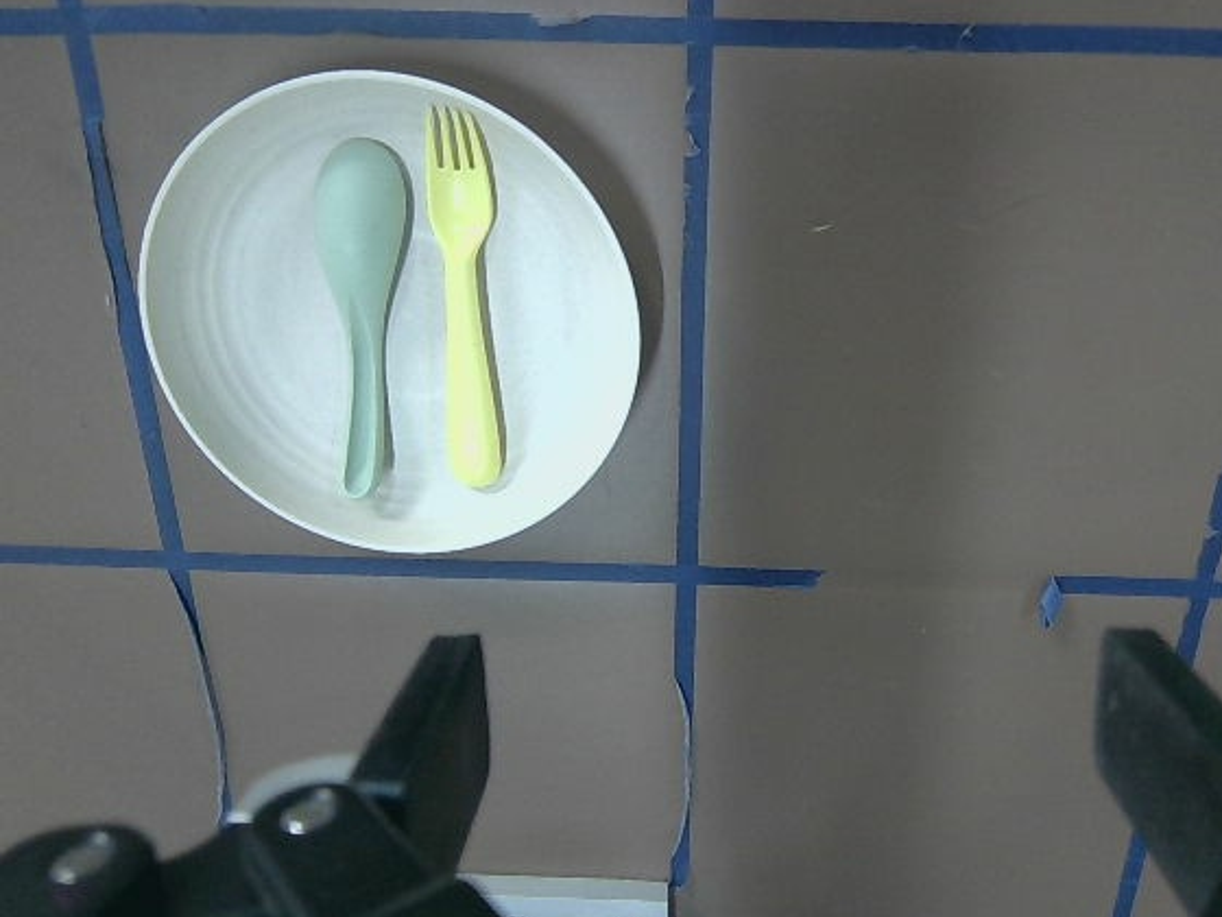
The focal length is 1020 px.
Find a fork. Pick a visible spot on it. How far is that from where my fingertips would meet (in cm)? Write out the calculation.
Where the fingertips would meet: pixel (789, 655), depth: about 15.9 cm
Fork: pixel (459, 158), depth: about 39.4 cm
Ahead = object depth - fingertip depth = 39.4 - 15.9 = 23.5 cm
Right of the fingertips: about -11.0 cm
Down from the fingertips: about -13.5 cm
Total distance = sqrt(ahead^2 + right^2 + down^2) = sqrt(23.5^2 + (-11.0)^2 + (-13.5)^2) = 29.2 cm
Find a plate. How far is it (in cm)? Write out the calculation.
Location: (245, 335)
Edges: (205, 128), (570, 494)
Apparent span = sqrt((570 - 205)^2 + (494 - 128)^2) = 517 px
Physical span: about 19.7 cm
Distance = focal length * physical span / apparent span = 1020 * 19.7 / 517 = 38.9 cm
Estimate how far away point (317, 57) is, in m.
0.392
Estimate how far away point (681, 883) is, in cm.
54.3
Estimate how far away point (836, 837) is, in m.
0.529
